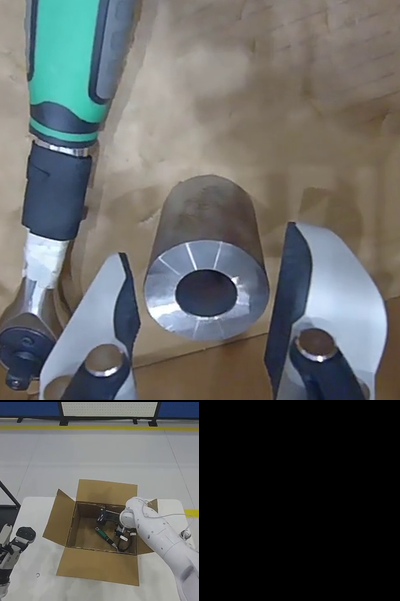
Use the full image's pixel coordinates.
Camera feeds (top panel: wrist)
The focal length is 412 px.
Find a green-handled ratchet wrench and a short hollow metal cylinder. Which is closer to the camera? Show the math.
Green-handled ratchet wrench: at (80, 3), depth ~ 10.8 cm
Short hollow metal cylinder: at (205, 289), depth ~ 13.0 cm
Depths: 10.8 < 13.0
Closer to the camera: green-handled ratchet wrench
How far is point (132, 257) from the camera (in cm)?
17.7
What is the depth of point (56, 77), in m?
0.119
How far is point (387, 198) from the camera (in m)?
0.164
